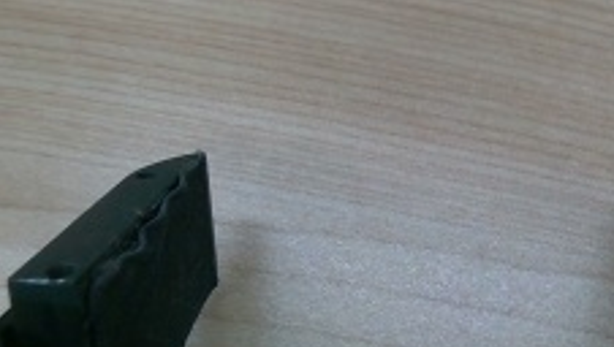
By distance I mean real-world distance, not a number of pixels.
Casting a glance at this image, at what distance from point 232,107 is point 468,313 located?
2.40 inches

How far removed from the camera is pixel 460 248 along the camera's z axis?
0.105 meters

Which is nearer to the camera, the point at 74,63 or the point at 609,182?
the point at 609,182

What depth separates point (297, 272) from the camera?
108 millimetres

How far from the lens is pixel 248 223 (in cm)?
11.3

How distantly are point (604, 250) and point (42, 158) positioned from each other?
10.8 cm

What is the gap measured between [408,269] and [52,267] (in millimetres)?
60

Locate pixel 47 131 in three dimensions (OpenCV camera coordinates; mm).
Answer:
(-51, -9, 126)

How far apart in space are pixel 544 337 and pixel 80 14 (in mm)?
116

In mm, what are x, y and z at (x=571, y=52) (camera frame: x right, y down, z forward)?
(56, -25, 116)

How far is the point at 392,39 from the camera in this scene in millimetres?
123

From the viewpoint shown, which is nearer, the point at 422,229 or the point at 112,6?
the point at 422,229

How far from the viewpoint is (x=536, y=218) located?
0.105 m

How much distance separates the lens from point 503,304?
100 millimetres

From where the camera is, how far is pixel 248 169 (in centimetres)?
11.7

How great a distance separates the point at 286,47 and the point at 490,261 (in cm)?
6.1

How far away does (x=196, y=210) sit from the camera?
0.087 metres

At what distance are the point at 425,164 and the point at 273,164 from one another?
0.096 feet

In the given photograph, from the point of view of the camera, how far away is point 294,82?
12.2 cm

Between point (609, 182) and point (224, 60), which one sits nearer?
point (609, 182)

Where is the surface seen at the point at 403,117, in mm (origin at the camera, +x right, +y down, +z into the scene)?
(19, -11, 116)
